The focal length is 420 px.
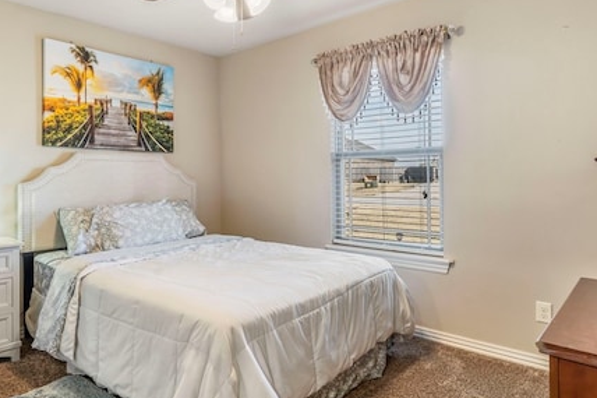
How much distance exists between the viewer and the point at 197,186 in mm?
4225

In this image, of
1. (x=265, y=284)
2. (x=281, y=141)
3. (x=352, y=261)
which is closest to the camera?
(x=265, y=284)

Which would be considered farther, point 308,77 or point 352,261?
point 308,77

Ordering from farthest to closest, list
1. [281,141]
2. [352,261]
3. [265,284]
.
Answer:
[281,141] → [352,261] → [265,284]

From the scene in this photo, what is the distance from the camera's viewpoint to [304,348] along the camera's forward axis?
1.96m

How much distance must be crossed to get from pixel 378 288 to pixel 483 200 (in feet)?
3.25

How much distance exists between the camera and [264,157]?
13.3 feet

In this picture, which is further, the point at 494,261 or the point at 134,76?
the point at 134,76

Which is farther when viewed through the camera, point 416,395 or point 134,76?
point 134,76

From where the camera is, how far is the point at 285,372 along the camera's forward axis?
184 cm

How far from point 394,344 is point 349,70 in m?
2.08

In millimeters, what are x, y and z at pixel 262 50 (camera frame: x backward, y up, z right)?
(-4014, 1462, -357)

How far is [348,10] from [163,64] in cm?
177

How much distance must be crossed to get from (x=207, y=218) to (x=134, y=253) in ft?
5.33

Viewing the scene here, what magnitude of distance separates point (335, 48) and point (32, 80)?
245cm

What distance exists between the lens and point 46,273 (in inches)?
105

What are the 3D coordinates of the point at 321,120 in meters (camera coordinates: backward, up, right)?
(-3.65, 0.69, 0.19)

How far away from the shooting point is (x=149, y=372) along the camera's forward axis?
1.86 meters

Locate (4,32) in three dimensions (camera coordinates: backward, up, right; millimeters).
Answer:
(-2738, 1220, -2157)

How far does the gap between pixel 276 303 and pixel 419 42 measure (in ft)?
7.10

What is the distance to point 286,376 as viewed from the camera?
72.6 inches

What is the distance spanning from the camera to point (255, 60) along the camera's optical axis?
4.08 m

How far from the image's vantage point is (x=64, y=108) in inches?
122
